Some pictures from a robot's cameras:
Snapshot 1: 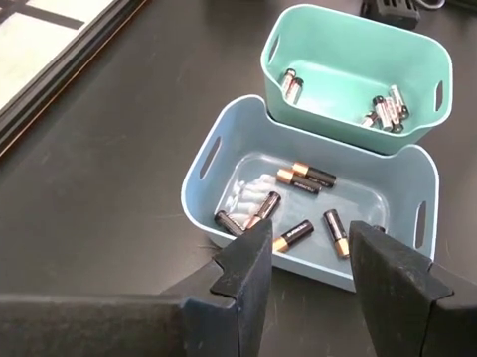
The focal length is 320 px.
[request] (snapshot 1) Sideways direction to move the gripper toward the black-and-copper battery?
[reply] right
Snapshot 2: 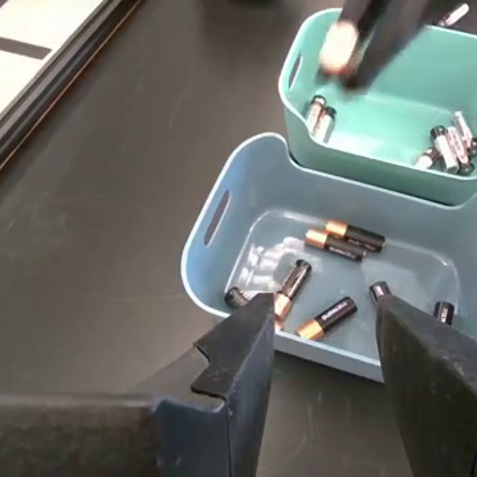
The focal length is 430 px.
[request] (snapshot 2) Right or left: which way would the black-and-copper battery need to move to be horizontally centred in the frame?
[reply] left
